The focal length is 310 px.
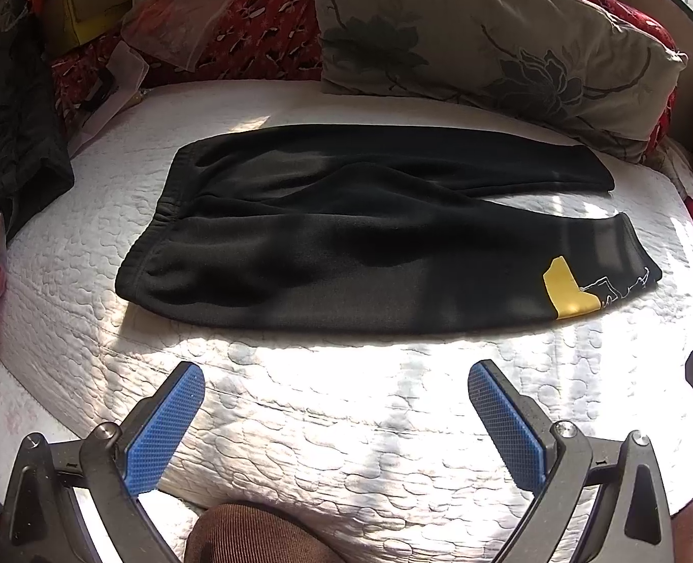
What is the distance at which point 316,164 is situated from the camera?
0.943 ft

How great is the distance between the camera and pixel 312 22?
0.44 meters

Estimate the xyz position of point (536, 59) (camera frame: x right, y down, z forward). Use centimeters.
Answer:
(30.7, -34.7, 33.0)

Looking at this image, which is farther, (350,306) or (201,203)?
(201,203)

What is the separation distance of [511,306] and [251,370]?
195 mm

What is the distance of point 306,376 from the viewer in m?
0.20

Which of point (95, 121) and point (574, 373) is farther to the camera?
point (95, 121)

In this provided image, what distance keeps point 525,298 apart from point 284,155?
0.874 feet

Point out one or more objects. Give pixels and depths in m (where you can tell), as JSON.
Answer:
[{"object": "white quilt", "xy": [351, 422], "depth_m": 0.184}, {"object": "box", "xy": [87, 5]}, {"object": "brown corduroy knee", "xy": [260, 549]}, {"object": "pillow", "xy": [493, 41], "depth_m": 0.334}, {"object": "red cushion", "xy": [260, 26], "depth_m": 0.444}, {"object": "pants", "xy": [351, 244], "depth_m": 0.222}]

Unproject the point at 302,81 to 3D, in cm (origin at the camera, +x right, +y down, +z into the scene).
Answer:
(-7.8, -37.0, 48.9)

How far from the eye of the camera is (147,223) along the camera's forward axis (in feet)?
0.89

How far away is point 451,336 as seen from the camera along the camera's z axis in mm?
216

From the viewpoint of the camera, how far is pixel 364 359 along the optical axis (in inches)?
8.13

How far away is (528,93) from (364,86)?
28.9cm

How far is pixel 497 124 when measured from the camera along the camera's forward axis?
1.347ft

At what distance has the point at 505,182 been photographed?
276mm

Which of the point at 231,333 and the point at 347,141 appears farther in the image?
the point at 347,141

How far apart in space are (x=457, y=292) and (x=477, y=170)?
0.14 meters
